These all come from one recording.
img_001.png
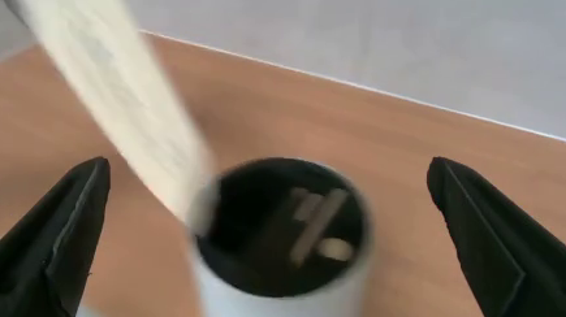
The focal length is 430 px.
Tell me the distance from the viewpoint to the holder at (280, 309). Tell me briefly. 11.7 inches or so.
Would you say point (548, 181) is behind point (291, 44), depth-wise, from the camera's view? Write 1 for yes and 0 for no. 0
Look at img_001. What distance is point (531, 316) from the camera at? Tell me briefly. 3.3 inches, roughly.
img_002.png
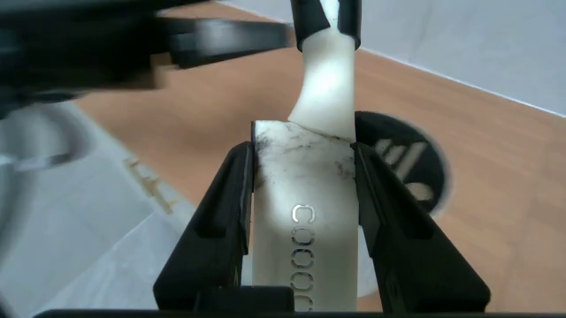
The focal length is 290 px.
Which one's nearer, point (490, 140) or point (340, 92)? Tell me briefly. Point (340, 92) is closest.
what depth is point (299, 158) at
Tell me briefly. Roughly 4.9 inches.
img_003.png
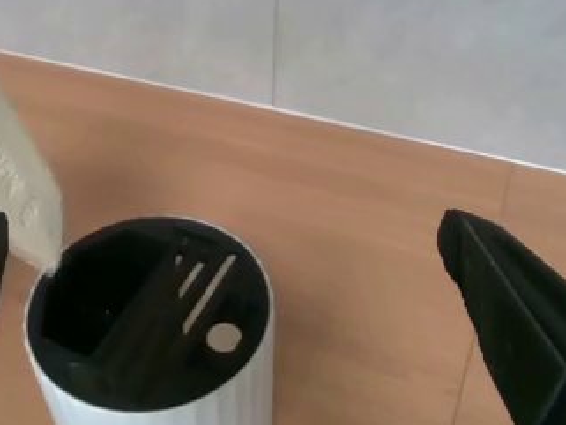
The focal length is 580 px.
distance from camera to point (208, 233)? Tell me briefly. Around 14.9 inches.
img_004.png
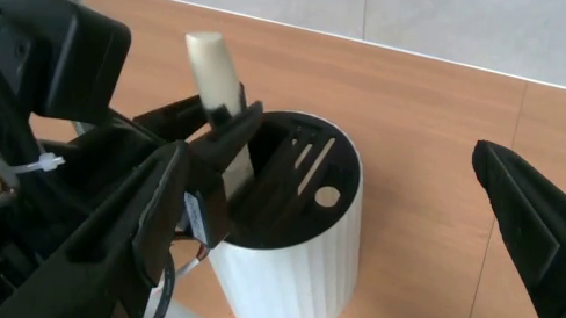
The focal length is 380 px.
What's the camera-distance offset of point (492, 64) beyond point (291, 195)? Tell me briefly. By about 14.9 inches.
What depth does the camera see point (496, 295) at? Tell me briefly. Point (496, 295) sits about 16.8 inches away.
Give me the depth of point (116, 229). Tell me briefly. Looks like 3.3 inches.
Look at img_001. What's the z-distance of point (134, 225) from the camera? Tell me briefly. Roughly 23.4 inches.
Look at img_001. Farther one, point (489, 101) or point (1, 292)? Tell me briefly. I think point (489, 101).
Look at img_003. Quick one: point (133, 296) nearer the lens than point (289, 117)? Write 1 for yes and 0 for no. 1
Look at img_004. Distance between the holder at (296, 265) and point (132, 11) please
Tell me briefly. About 36.2 inches.
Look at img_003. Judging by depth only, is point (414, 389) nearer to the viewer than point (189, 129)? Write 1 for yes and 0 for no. 1
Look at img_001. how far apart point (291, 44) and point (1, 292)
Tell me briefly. Around 32.9 inches.
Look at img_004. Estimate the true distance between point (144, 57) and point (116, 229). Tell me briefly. It's about 32.8 inches.
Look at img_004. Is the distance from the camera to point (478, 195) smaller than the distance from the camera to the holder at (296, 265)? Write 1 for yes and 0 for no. 0
